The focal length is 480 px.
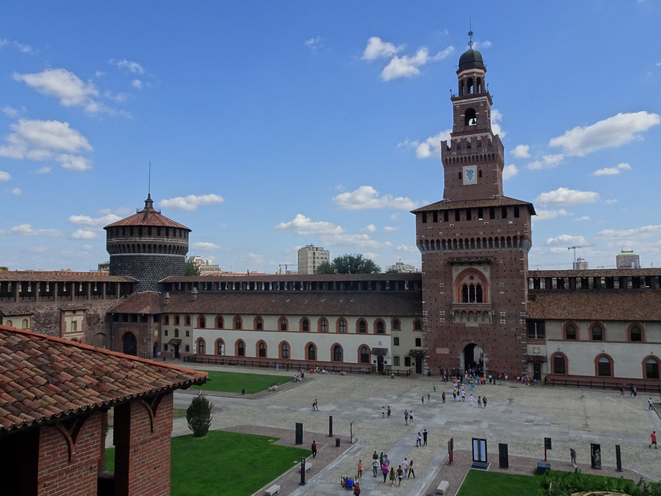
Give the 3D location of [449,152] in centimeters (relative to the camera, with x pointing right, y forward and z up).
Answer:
(1348, 5441, 1078)

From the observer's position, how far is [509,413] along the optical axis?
115 ft

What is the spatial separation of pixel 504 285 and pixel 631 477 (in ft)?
85.0

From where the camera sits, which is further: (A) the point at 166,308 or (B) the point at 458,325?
(A) the point at 166,308

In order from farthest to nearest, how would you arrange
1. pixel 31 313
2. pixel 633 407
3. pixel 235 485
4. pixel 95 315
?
pixel 95 315 > pixel 31 313 > pixel 633 407 > pixel 235 485

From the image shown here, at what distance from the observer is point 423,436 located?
2834cm

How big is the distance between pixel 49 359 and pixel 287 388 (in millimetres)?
37165

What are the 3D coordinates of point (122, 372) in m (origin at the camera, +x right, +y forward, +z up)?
(-4.04, 9.30, -2.42)

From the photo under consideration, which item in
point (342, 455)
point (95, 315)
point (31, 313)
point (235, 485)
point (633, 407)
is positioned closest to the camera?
point (235, 485)

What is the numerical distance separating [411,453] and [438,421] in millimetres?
6834

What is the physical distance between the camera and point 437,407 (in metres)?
37.2

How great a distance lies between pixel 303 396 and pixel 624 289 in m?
32.9

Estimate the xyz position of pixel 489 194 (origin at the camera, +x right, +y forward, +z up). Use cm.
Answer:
(1732, 5232, 586)

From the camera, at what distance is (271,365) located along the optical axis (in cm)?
5664

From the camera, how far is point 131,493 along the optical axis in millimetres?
9052

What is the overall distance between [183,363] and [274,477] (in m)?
37.2

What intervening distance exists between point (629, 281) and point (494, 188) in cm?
1587

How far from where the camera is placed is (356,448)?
27970 millimetres

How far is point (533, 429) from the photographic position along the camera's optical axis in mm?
30967

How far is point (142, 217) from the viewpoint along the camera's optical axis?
64.9 m

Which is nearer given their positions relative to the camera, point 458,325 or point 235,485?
point 235,485

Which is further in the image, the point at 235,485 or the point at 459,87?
the point at 459,87

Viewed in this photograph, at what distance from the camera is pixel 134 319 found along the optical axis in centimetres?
5991
